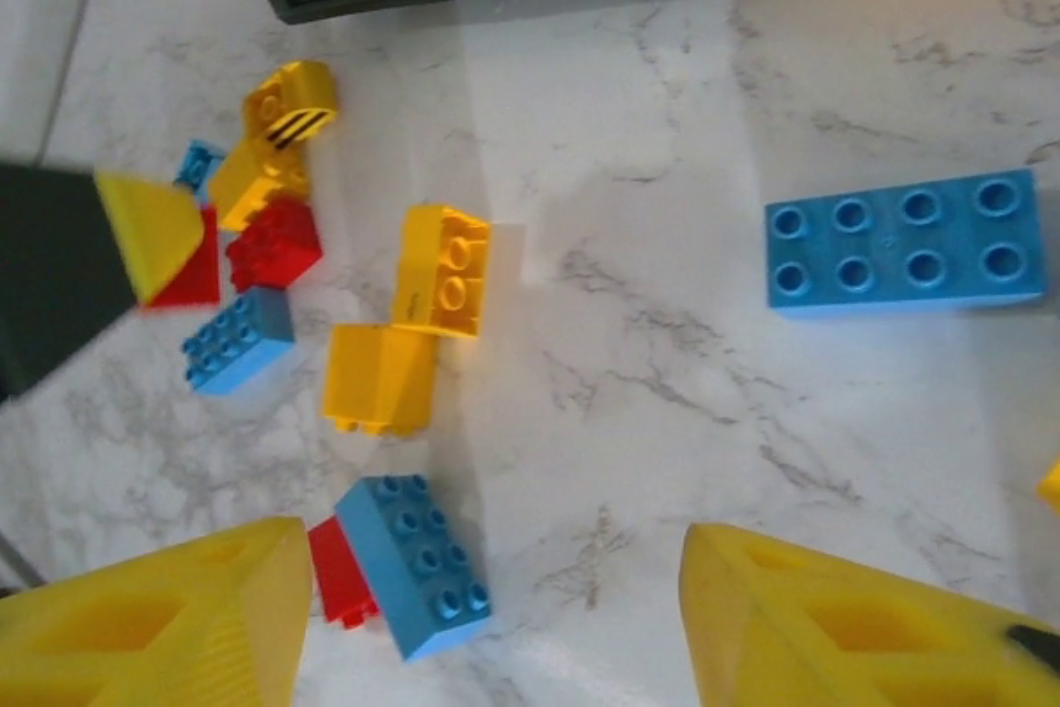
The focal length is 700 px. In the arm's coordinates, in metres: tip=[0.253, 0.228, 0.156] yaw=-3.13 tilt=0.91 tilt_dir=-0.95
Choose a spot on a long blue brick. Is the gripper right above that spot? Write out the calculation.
Long blue brick: pixel (249, 334)
Spot straight below the gripper: (785, 518)
Error right in the picture ~ -0.232 m
Error up in the picture ~ 0.078 m
Picture right, in the arm's axes = (cos(yaw), sin(yaw)) = (cos(-3.13), sin(-3.13)) = (-1.000, -0.012)
Picture up, in the arm's axes = (-sin(yaw), cos(yaw)) = (0.012, -1.000)
Move = error right * picture right + error up * picture up = -0.232 * (-1.000, -0.012) + 0.078 * (0.012, -1.000) = (0.233, -0.075) m
Target = tip + move = (0.253, 0.228) + (0.233, -0.075) = (0.486, 0.153) m
Distance to move = sqrt(0.233**2 + (-0.075)**2) = 0.245 m
Lined up (within 0.02 m)? 0.245 >= 0.02, so no
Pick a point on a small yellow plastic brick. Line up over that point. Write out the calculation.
Small yellow plastic brick: pixel (442, 263)
Spot straight below the gripper: (785, 518)
Error right in the picture ~ -0.110 m
Error up in the picture ~ 0.090 m
Picture right, in the arm's axes = (cos(yaw), sin(yaw)) = (cos(-3.13), sin(-3.13)) = (-1.000, -0.012)
Picture up, in the arm's axes = (-sin(yaw), cos(yaw)) = (0.012, -1.000)
Move = error right * picture right + error up * picture up = -0.110 * (-1.000, -0.012) + 0.090 * (0.012, -1.000) = (0.111, -0.089) m
Target = tip + move = (0.253, 0.228) + (0.111, -0.089) = (0.364, 0.139) m
Distance to move = sqrt(0.111**2 + (-0.089)**2) = 0.142 m
Lined up before moving (within 0.02 m)? 0.142 >= 0.02, so no
